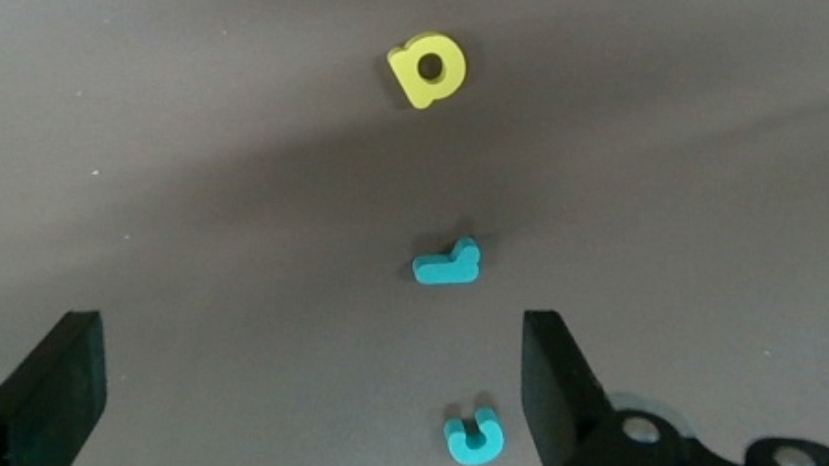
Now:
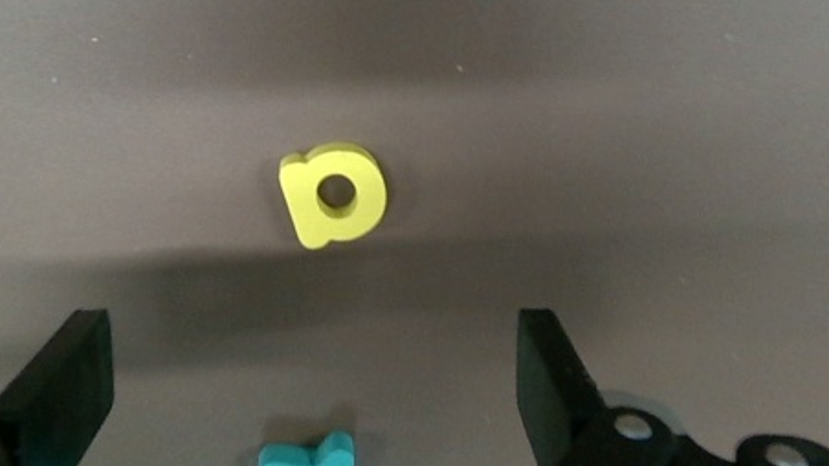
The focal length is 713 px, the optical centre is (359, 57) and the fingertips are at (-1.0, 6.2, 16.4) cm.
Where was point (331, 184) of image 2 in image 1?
[426, 61]
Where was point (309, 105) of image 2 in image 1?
[397, 10]
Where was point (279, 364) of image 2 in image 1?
[413, 196]
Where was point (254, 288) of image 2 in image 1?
[385, 146]
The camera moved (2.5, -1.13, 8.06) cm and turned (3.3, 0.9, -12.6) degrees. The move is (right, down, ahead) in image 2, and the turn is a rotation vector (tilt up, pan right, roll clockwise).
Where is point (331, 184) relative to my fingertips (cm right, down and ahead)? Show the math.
In image 1: (426, 61)
Lens distortion: small
With the camera's turn undone = (426, 61) rotated by (-3.3, -0.9, 12.6) degrees = (408, 115)
Disparity in x = 408 - 331 = 77 px
Pixels from centre = 408 - 359 = 49 px
Depth = (focal length · move right - pixels from centre · move ahead) / disparity = (713 · 2.5 - 49 · 8.06) / 77 = (1782.5 - 394.94) / 77 = 1387.56 / 77 = 18.0 cm
Right of the camera = (x - centre x) · depth / focal length = (331 - 359) · 18.0 / 713 = -0.7 cm
Down from the camera = (y - centre y) · depth / focal length = (184 - 57) · 18.0 / 713 = 3.2 cm
Offset = (right, down, depth) - fingertips = (-0.7, 3.2, 18.0) - (-1.0, 6.2, 16.4) = (0.3, -3.0, 1.6) cm
Is that point where the fingertips would close? no
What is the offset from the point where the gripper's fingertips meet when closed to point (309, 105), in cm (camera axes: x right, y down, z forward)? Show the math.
In image 1: (397, 10)
Lens distortion: small
With the camera's turn undone = (397, 10) rotated by (-3.3, -0.9, 12.6) degrees = (391, 59)
Disparity in x = 391 - 309 = 82 px
Pixels from centre = 391 - 359 = 32 px
Depth = (focal length · move right - pixels from centre · move ahead) / disparity = (713 · 2.5 - 32 · 8.06) / 82 = (1782.5 - 257.92) / 82 = 1524.58 / 82 = 18.6 cm
Right of the camera = (x - centre x) · depth / focal length = (309 - 359) · 18.6 / 713 = -1.3 cm
Down from the camera = (y - centre y) · depth / focal length = (105 - 57) · 18.6 / 713 = 1.3 cm
Offset = (right, down, depth) - fingertips = (-1.3, 1.3, 18.6) - (-1.0, 6.2, 16.4) = (-0.3, -4.9, 2.2) cm
Is that point where the fingertips would close? no
